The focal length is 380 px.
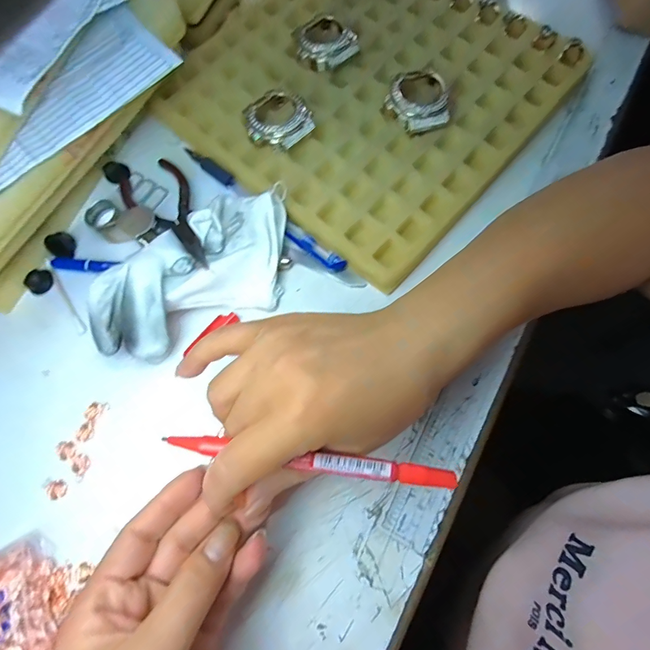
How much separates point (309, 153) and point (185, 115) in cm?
10.4

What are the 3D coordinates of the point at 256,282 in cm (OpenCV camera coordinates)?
(-4.5, -2.8, 25.3)

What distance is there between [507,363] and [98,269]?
0.285 meters

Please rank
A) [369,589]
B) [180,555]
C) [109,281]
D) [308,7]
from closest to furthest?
[180,555] → [369,589] → [109,281] → [308,7]

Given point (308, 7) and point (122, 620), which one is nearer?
point (122, 620)

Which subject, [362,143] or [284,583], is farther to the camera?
[362,143]

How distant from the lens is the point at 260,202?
0.253 m

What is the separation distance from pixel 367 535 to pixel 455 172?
24.3cm

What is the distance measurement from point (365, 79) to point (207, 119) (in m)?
0.128

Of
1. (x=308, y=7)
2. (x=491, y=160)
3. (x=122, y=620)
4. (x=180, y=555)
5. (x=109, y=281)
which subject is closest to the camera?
(x=122, y=620)

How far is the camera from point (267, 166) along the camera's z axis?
0.915 ft

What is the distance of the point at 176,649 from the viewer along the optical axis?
15.3cm

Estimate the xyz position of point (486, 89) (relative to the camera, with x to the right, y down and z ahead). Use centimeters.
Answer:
(12.3, -18.0, 29.2)

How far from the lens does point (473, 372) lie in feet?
0.792

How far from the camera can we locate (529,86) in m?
0.286

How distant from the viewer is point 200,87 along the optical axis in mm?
302

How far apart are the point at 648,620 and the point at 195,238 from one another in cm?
31.4

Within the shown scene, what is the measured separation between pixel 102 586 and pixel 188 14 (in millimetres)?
386

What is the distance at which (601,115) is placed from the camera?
293 millimetres

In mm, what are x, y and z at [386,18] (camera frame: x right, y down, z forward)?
(52, -258, 322)

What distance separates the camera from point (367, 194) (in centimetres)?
26.9

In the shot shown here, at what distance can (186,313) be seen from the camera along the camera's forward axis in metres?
0.263

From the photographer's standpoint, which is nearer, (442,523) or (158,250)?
(442,523)
